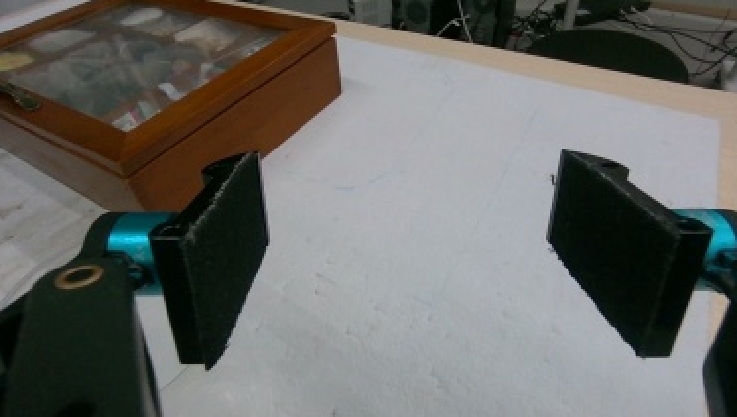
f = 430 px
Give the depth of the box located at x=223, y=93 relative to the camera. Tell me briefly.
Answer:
26.9 cm from the camera.
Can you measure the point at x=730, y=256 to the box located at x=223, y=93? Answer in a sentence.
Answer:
I get 26.1 cm.
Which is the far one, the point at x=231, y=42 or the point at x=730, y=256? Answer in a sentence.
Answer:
My answer is the point at x=231, y=42.
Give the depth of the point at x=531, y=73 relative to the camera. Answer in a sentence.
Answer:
It's about 41.0 cm away.
